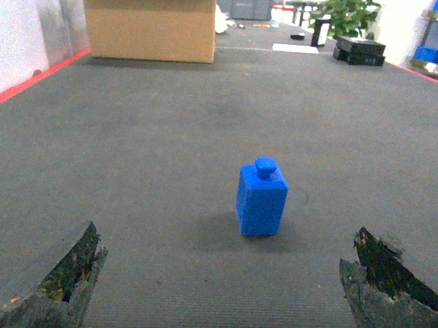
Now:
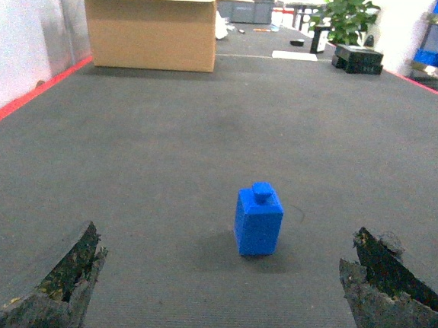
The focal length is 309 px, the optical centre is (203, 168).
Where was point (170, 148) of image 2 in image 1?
[169, 133]
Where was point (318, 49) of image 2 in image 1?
[319, 43]
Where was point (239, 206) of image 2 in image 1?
[241, 183]
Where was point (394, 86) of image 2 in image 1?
[397, 76]
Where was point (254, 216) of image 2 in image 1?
[257, 192]
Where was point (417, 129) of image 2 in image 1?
[422, 117]
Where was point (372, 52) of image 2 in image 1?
[374, 43]
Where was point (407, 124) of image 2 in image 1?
[411, 112]
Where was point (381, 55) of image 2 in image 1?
[383, 46]
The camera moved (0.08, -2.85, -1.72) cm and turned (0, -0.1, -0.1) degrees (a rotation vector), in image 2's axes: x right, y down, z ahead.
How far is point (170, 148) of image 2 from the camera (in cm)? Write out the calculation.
In image 1: (169, 133)
Lens distortion: small
With the camera's turn undone = (169, 133) rotated by (0, 0.1, 0.1) degrees = (170, 133)
Parallax in y = 133 - 148 = -15 px
Pixels from centre = 133 - 168 = -35 px
Depth = (focal length × move down - pixels from centre × move ahead) / parallax = (309 × (-2.85) - (-35) × (-1.72)) / (-15) = (-880.65 - 60.2) / (-15) = -940.85 / (-15) = 62.7 cm
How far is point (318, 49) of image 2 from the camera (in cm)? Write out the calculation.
In image 1: (319, 43)
Lens distortion: small
With the camera's turn undone = (319, 43) rotated by (0, 0.1, 0.1) degrees = (320, 43)
Parallax in y = 43 - 49 = -6 px, too small to triangulate
Depth by eye ≈ 160.4 cm
